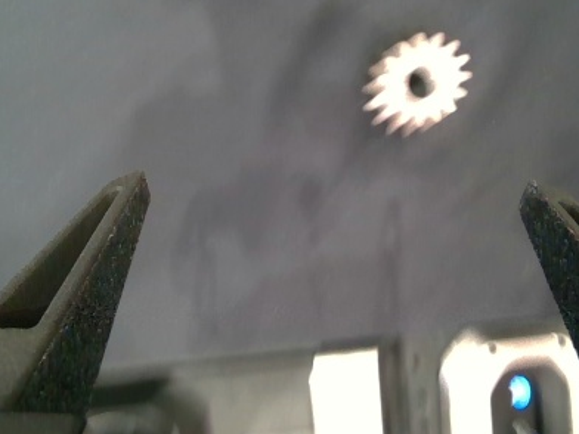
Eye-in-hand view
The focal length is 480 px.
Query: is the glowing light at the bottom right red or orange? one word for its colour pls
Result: Blue
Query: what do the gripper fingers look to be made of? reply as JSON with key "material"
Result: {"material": "plastic"}
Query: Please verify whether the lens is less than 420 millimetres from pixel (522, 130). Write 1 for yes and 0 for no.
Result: 1
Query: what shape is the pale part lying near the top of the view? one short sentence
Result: It's round, with pointed teeth around the edge and a hole in the middle.
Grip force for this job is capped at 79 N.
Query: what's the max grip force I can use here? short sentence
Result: The grip force limit is 79 N.
